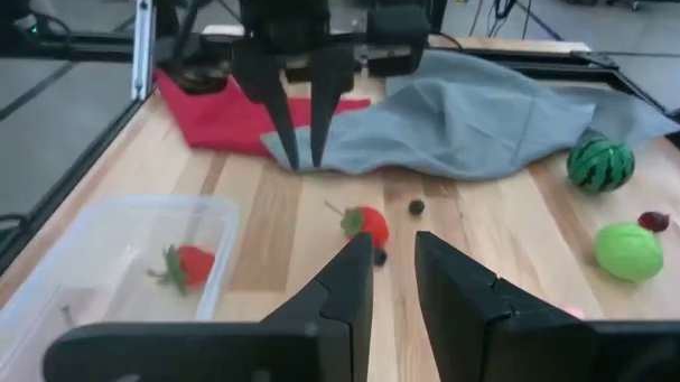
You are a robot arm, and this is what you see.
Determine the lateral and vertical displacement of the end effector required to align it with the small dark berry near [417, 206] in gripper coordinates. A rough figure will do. Right 5 centimeters, then down 10 centimeters
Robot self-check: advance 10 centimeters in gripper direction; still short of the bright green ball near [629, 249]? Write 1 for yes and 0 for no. 1
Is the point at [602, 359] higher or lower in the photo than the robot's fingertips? Lower
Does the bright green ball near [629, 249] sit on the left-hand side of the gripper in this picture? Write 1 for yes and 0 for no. 0
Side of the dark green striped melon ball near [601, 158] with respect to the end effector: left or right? Right
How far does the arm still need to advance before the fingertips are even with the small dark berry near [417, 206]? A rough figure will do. Approximately 24 centimeters
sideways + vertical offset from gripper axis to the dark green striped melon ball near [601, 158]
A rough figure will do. Right 24 centimeters, then down 5 centimeters
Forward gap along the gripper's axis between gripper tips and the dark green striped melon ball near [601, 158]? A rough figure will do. Approximately 26 centimeters
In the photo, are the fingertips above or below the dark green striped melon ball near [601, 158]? Below
